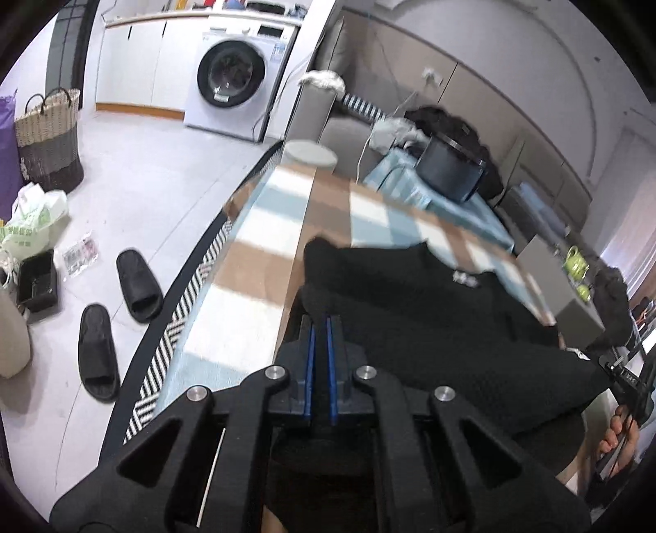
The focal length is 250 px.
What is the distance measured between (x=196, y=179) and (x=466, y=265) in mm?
1477

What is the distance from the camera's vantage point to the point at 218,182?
1407mm

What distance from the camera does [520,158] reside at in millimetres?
1761

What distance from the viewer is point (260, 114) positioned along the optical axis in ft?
6.01

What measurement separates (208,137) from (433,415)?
2309 mm

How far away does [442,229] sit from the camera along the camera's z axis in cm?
51.8

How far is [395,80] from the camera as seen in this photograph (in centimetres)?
180.0

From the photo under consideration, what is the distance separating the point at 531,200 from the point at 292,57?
2.53 m

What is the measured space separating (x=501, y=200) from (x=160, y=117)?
11.648ft

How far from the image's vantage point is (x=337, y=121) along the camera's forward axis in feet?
5.29

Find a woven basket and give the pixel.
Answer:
(51, 139)

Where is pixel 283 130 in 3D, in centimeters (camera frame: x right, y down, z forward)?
(-34.5, -117.6, 206.3)

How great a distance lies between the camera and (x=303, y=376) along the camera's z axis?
81 millimetres

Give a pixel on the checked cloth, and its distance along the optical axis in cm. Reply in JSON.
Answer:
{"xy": [253, 262], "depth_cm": 28.0}

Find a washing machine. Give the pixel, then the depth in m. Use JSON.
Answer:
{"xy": [233, 81], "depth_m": 1.625}

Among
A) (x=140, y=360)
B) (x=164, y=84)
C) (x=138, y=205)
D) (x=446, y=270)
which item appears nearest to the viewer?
(x=446, y=270)

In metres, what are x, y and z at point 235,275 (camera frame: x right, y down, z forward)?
(-0.092, 0.017, 0.260)

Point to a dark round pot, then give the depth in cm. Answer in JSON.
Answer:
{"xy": [451, 172], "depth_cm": 95.4}

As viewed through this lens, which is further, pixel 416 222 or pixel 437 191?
pixel 437 191

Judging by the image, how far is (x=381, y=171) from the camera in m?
1.46

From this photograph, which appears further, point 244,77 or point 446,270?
point 244,77

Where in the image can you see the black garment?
(430, 327)
